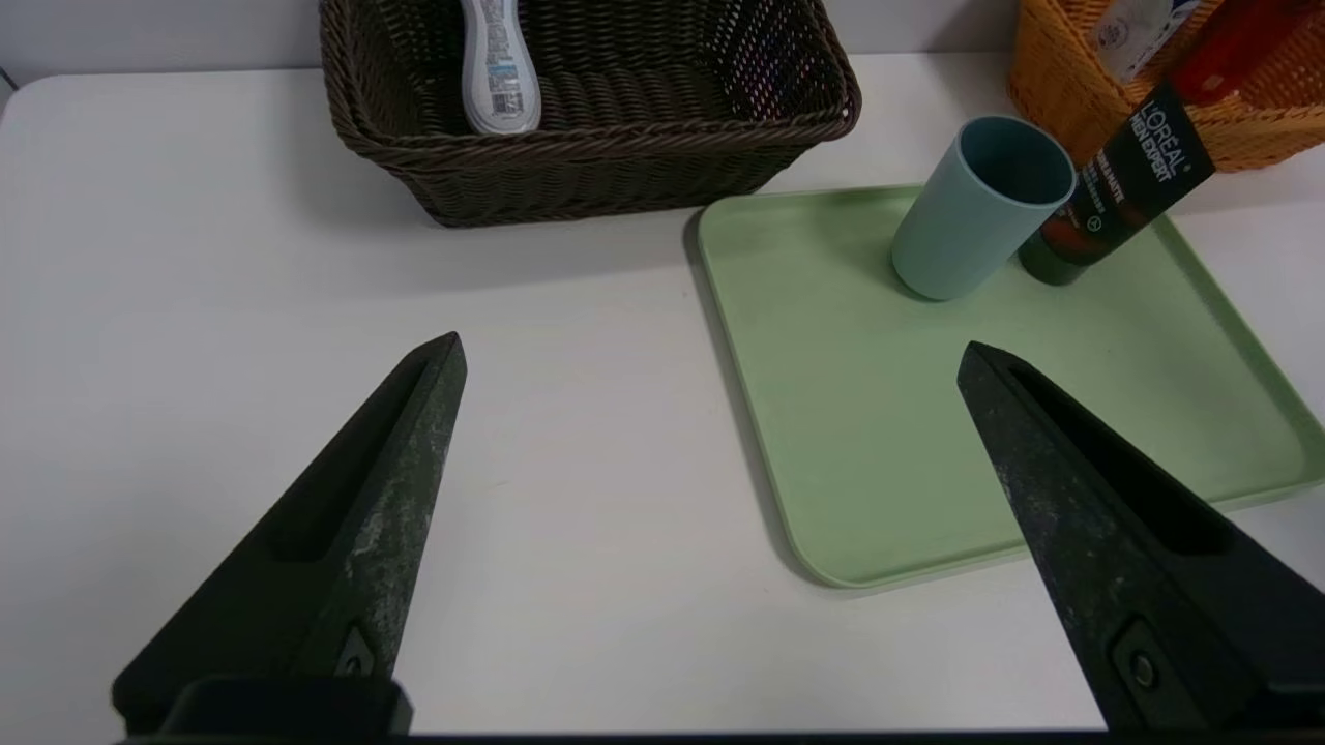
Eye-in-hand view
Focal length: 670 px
Q1. how wide would u say the teal-grey cup is
Report lengths in m.
A1. 0.066 metres

Q2. I want the one farther from the camera, the green tray or the dark tube.
A2. The green tray

